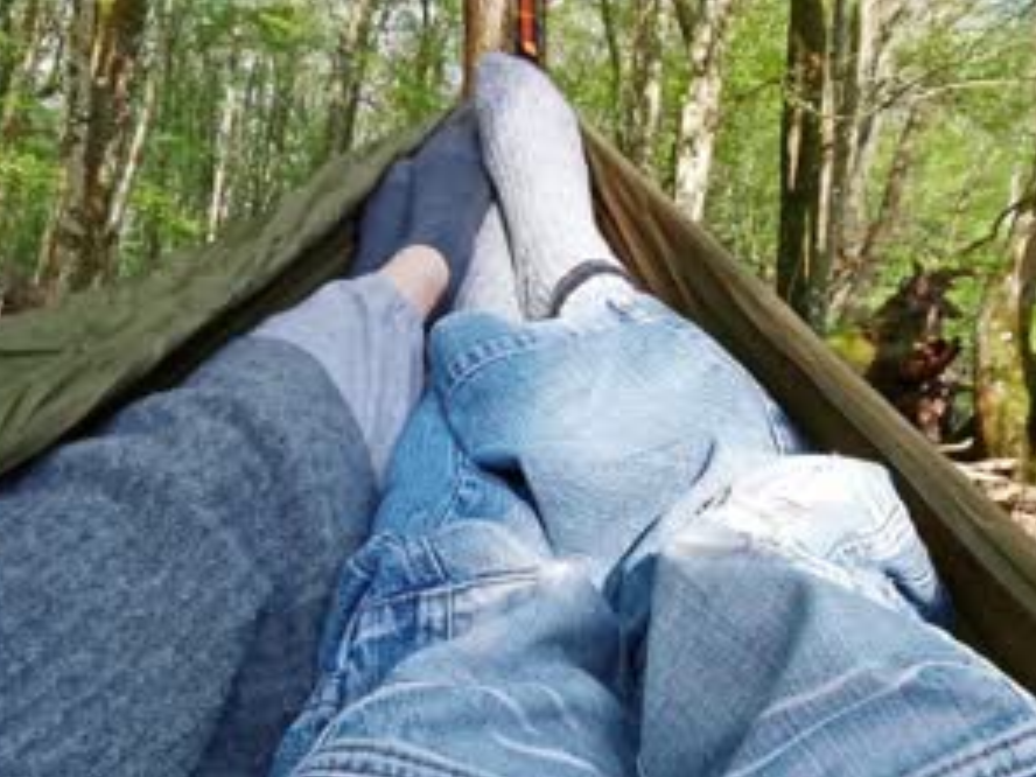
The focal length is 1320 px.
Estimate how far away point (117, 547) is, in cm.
75.8
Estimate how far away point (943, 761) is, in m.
0.665
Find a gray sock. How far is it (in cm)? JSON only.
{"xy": [540, 180], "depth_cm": 132.4}
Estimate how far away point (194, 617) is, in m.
0.765
